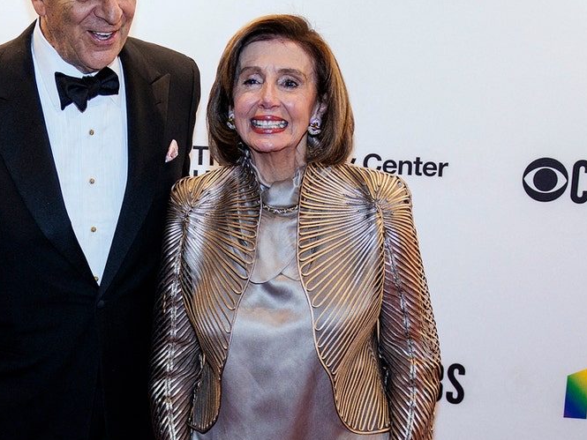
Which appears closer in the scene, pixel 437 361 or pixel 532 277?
pixel 437 361

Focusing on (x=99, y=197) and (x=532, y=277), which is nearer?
(x=99, y=197)

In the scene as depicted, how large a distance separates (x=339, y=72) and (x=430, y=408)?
79 centimetres

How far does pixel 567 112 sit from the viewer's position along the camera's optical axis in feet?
9.93

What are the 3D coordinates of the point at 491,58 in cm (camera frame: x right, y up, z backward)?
(68, 56, -299)

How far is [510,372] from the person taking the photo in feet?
10.5

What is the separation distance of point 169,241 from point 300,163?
354mm

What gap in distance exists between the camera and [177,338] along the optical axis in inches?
75.8

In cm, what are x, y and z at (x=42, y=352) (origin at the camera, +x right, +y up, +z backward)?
(-59, -31, -192)

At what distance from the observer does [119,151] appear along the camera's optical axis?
1984mm

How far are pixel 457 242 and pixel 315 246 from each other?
1376mm

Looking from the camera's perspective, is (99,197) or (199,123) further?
(199,123)

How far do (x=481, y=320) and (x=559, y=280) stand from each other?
1.01 feet

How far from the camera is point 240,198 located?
1906mm

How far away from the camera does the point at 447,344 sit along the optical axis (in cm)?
319

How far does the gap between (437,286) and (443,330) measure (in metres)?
0.18

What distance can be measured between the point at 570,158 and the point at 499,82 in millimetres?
372

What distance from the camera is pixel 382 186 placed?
6.26 ft

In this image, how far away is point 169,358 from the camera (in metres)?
1.93

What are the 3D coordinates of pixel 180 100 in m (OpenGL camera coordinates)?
(-0.30, 0.31, -2.17)

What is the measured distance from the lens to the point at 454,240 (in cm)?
310
